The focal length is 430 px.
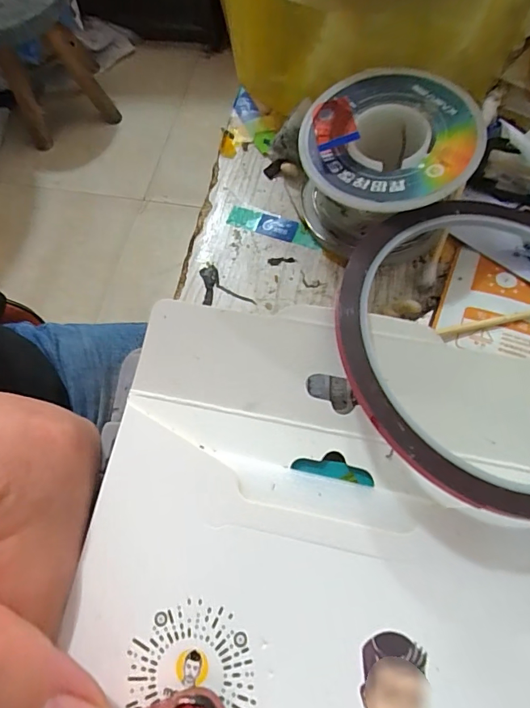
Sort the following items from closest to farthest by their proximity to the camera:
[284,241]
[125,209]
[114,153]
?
1. [284,241]
2. [125,209]
3. [114,153]

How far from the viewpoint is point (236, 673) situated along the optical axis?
0.099 m

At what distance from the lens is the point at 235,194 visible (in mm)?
171

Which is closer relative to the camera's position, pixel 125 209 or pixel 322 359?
pixel 322 359

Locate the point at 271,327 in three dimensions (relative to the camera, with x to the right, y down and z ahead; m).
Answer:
(0.002, -0.007, 0.118)

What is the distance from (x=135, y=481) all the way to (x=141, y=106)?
1481mm

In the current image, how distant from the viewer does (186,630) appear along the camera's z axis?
0.102 metres

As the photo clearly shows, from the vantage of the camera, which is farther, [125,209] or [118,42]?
[118,42]

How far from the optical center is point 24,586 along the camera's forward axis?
9.7 centimetres

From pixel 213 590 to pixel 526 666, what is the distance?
0.073 meters

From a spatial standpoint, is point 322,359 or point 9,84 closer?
point 322,359

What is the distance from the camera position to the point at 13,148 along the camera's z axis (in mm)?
1260

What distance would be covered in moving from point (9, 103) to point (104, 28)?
15.58 inches

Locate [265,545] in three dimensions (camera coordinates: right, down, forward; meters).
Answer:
(0.000, 0.048, 0.108)

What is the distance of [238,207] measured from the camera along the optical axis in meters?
0.168

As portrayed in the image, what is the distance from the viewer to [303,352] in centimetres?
11.8

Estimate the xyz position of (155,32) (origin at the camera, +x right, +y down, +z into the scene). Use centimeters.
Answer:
(-37.4, -109.5, 145.2)

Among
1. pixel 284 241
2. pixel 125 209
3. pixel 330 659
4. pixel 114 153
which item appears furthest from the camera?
pixel 114 153

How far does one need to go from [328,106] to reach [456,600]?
0.147m

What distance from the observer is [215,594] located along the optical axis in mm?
105

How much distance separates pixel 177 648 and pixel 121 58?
5.852 feet

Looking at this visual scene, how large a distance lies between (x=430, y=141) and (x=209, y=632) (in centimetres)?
14.8

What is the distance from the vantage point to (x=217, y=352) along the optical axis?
4.78 inches
